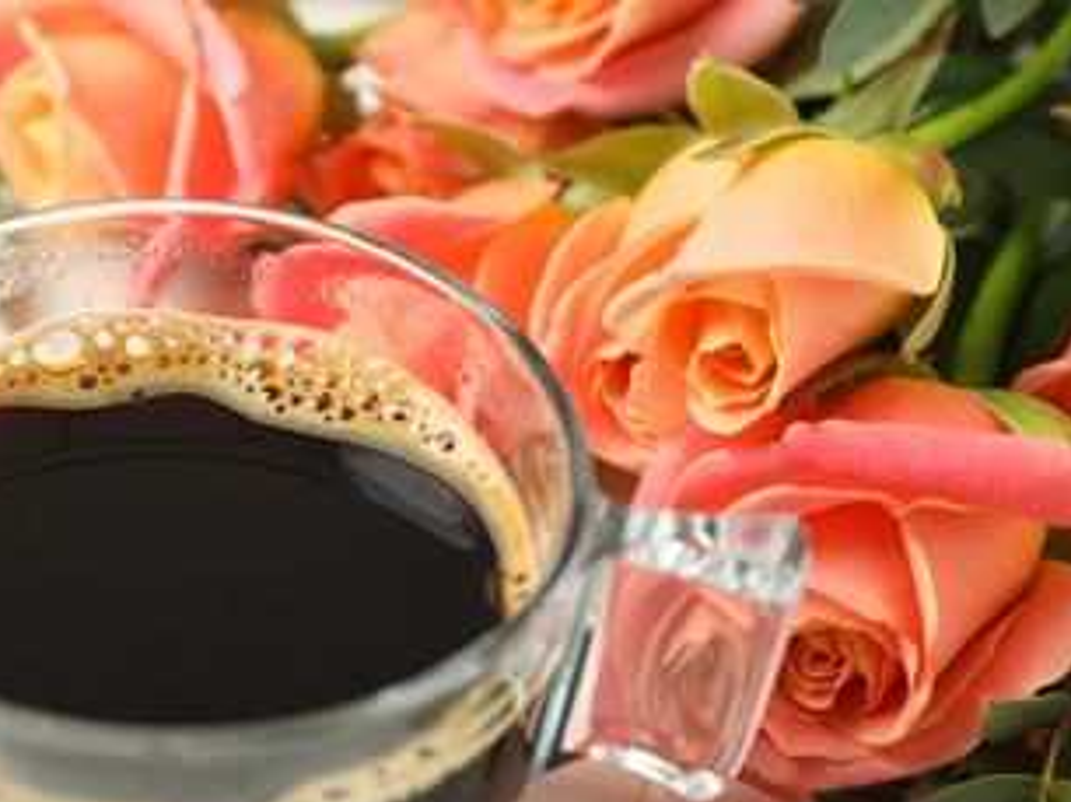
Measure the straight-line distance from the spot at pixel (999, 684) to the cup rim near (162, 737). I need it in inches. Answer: Approximately 4.5 inches.
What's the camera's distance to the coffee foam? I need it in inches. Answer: Approximately 17.6 inches.
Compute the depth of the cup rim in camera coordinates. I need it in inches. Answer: Approximately 14.8 inches.
